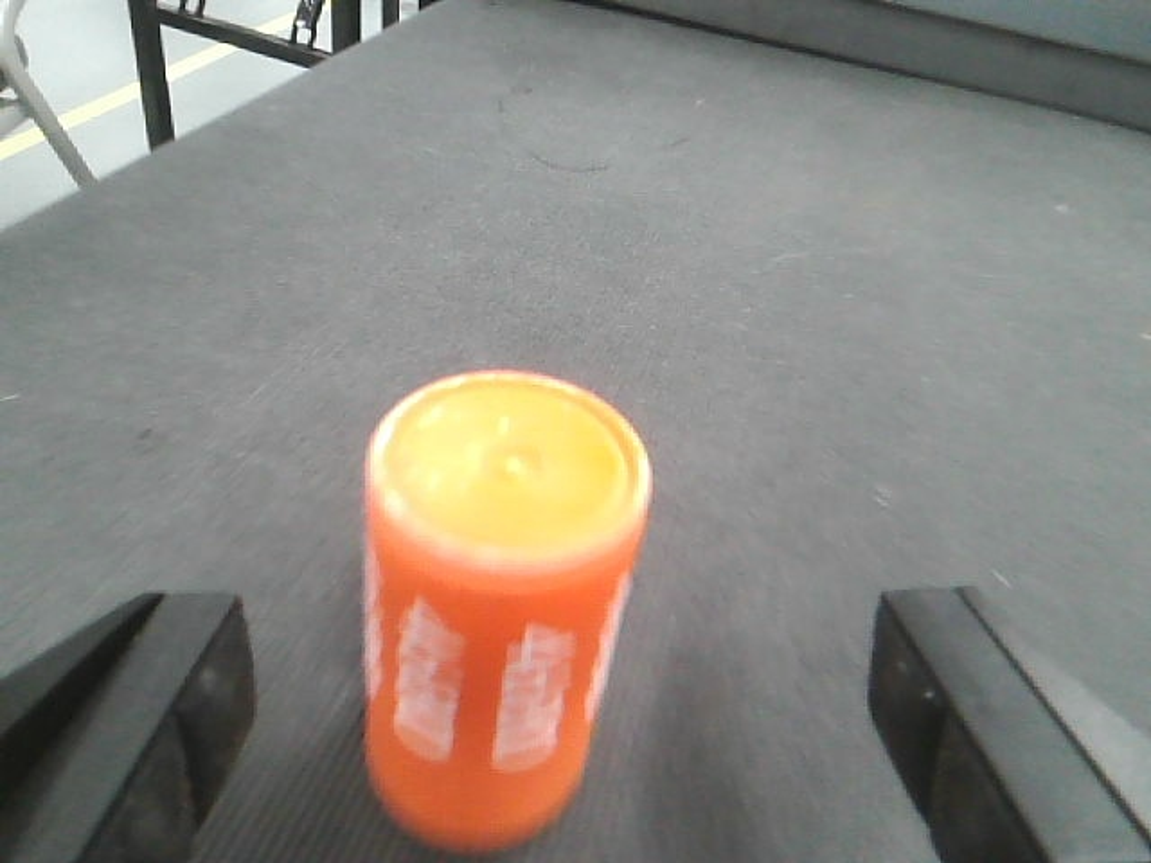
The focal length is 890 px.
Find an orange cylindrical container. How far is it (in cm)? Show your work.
Pixel: (509, 480)
Endpoints: (365, 611), (621, 611)
Span in the image = 621 - 365 = 256 px
True span ≈ 3.8 cm
Distance from the camera = focal length · true span / span in the image = 890 · 3.8 / 256 = 13.2 cm
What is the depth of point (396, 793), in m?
0.145
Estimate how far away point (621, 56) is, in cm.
47.4
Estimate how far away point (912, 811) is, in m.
0.173
